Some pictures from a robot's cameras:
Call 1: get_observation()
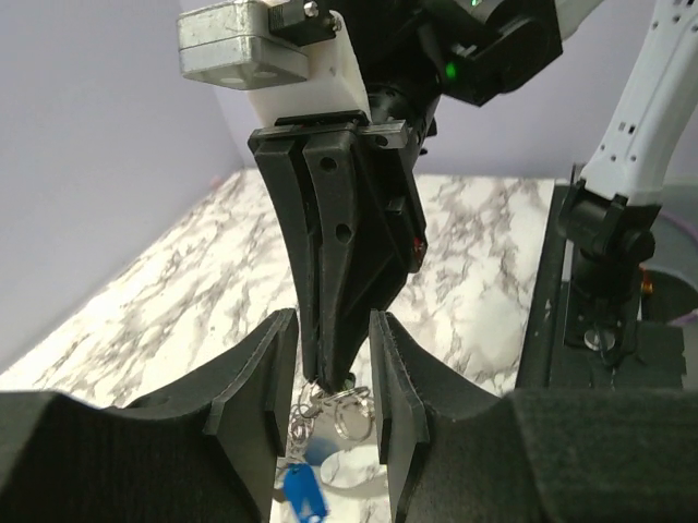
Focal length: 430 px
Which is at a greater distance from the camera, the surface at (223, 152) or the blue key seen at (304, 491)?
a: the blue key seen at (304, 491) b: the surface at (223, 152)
b

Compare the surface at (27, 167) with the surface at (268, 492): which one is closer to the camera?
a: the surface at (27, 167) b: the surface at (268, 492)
b

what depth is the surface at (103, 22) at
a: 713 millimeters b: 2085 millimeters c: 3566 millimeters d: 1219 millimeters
a

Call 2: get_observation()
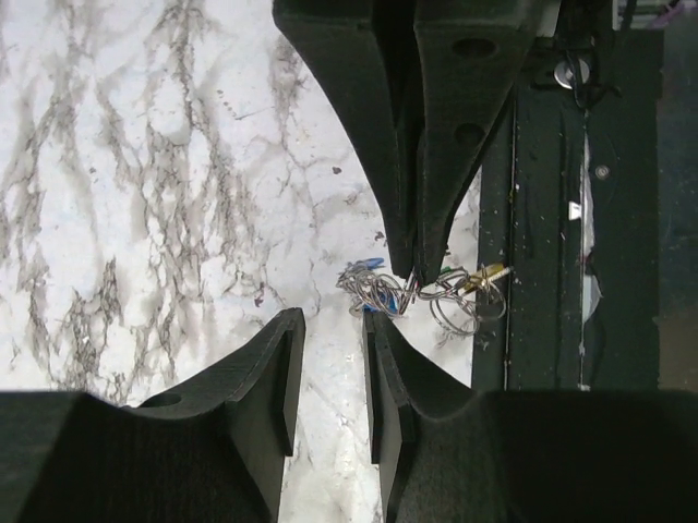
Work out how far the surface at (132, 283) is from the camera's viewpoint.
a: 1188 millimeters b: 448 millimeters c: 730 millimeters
b

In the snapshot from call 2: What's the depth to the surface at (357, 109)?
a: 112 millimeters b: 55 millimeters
a

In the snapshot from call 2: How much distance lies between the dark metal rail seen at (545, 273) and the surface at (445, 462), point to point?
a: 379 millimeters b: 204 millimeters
a

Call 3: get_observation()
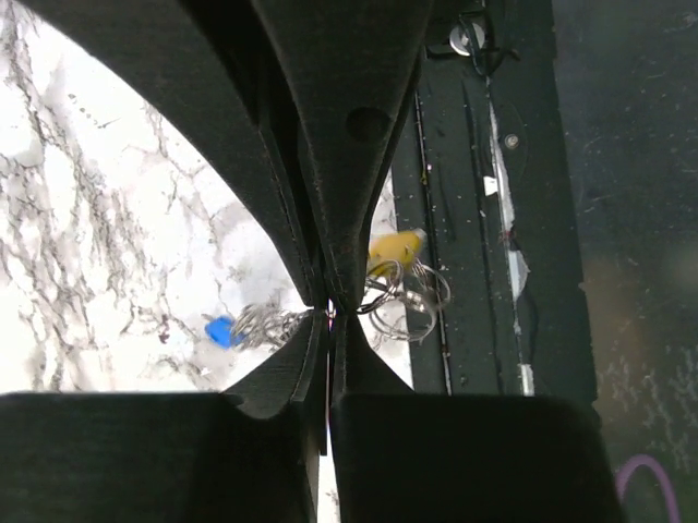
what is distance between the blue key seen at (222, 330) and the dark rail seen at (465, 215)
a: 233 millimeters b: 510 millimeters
a

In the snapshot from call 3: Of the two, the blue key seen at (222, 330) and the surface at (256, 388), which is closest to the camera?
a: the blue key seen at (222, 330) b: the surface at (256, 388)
b

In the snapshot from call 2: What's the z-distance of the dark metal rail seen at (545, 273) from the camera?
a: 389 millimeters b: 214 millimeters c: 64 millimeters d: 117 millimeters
a

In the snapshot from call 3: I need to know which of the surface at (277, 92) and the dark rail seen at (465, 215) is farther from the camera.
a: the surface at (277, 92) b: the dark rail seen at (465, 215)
b

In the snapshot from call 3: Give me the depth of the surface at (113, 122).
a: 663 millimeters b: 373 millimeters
b

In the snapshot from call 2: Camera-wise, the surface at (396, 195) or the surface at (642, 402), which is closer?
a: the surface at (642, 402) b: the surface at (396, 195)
a

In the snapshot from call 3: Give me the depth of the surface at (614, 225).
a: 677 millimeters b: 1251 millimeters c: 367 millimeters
c

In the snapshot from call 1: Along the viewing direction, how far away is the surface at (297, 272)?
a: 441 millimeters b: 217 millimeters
b

